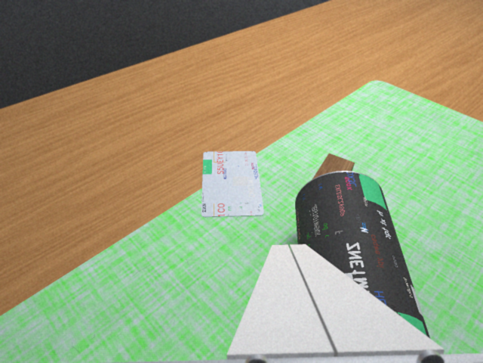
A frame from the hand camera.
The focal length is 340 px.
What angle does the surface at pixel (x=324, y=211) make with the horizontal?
37 deg
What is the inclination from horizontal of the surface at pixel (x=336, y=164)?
0 deg
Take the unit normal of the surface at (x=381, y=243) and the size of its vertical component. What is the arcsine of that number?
73 deg
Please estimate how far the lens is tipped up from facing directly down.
45 deg
